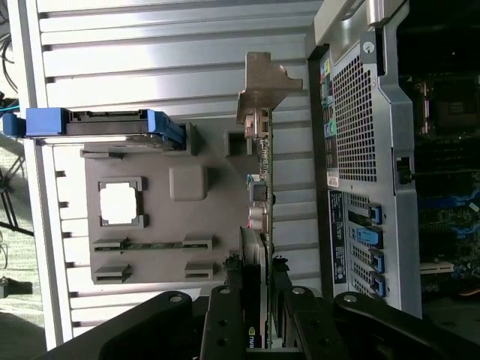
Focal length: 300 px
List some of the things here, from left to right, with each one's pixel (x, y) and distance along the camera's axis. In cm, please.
silver CPU chip: [119, 198]; 35.7 cm
silver computer case: [373, 129]; 24.0 cm

